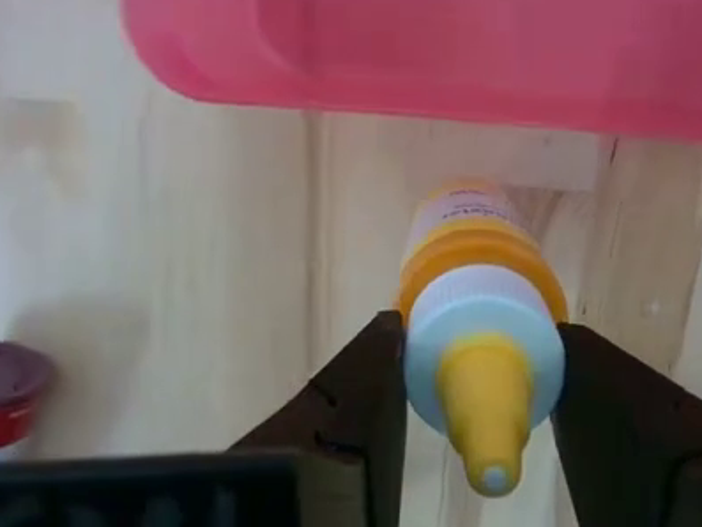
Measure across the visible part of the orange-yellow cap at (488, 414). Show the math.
Actual size ≈ 1.1 cm
Endpoints: (446, 414), (527, 414)
Size in pixels = 527 - 446 = 81 px
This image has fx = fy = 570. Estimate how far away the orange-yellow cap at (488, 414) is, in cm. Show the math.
Distance from the camera = focal length × actual size / size in pixels = 570 × 1.1 / 81 = 7.7 cm
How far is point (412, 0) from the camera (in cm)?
18.6
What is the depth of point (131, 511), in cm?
3.4
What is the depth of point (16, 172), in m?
0.199
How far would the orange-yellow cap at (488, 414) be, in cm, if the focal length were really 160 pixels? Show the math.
Distance from the camera = focal length × actual size / size in pixels = 160 × 1.1 / 81 = 2.2 cm
